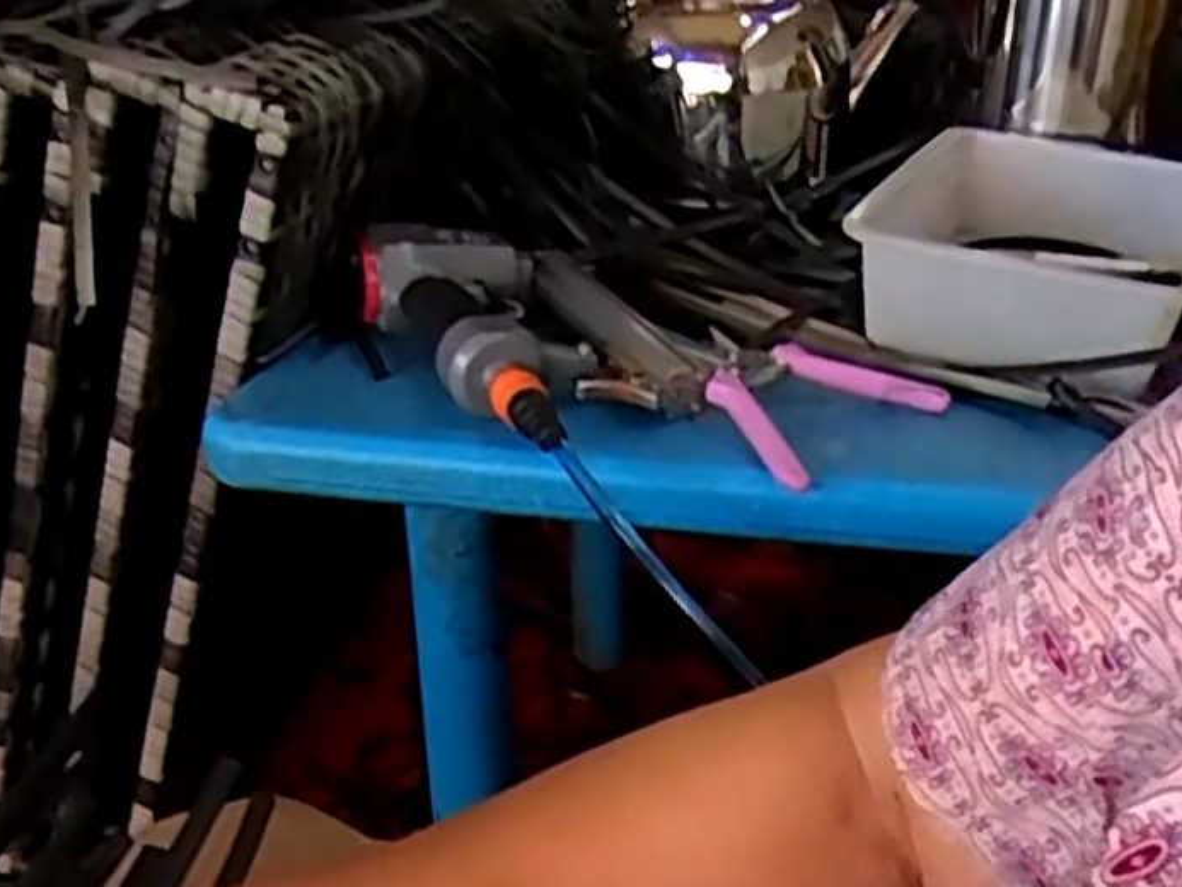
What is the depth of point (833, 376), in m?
0.66
